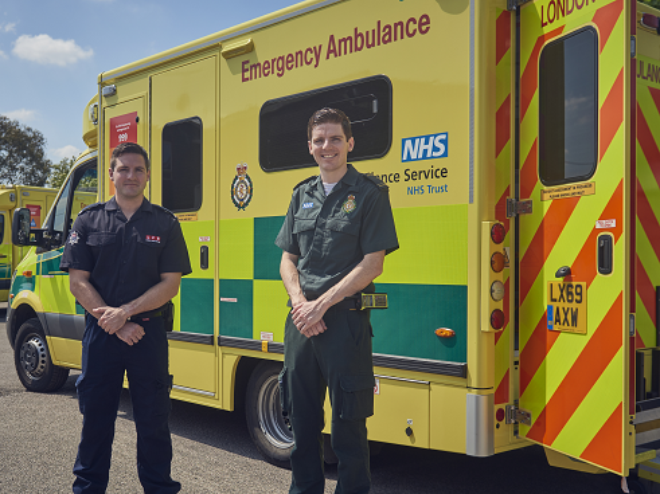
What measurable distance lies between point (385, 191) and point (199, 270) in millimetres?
2289

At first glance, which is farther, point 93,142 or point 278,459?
point 93,142

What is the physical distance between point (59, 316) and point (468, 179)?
4.21 metres

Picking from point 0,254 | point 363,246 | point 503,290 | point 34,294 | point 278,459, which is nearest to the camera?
point 363,246

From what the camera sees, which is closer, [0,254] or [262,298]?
[262,298]

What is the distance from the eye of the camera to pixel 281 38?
447 cm

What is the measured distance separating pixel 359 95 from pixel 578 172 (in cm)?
139

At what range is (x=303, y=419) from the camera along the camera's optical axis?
3.03 meters

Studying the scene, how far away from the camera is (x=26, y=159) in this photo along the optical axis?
1780 inches

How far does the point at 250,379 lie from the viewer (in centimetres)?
463

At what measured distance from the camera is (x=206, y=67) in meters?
4.97

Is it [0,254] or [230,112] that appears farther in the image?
[0,254]

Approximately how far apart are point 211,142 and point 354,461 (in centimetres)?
282

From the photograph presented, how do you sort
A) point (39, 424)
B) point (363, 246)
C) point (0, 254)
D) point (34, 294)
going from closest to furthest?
point (363, 246), point (39, 424), point (34, 294), point (0, 254)

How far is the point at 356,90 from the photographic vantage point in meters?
4.06

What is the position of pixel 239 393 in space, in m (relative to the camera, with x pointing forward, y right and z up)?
(4.77, -0.66, -1.08)

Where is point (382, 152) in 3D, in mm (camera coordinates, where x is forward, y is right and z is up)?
(3915, 310, 561)

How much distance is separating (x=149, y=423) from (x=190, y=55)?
2.97 m

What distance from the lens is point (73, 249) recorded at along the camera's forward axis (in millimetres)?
3388

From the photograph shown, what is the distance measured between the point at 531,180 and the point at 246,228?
1.98 meters

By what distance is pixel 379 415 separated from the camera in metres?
3.81

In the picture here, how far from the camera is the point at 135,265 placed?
337cm

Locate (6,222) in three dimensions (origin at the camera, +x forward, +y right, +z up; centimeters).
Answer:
(1407, -701, 54)
